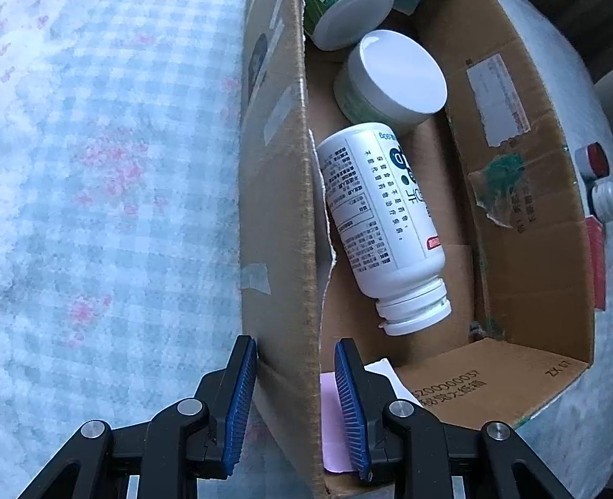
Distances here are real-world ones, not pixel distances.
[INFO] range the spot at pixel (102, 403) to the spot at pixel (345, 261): 5.6 inches
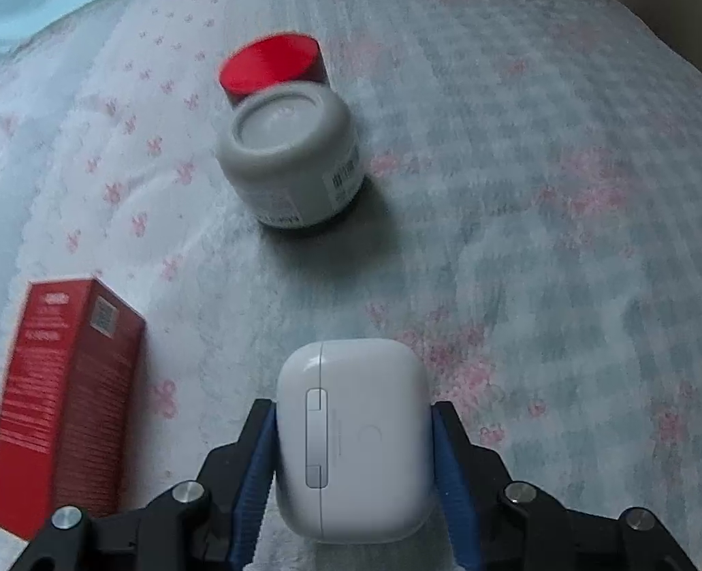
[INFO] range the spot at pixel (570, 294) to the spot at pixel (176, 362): 6.1 inches
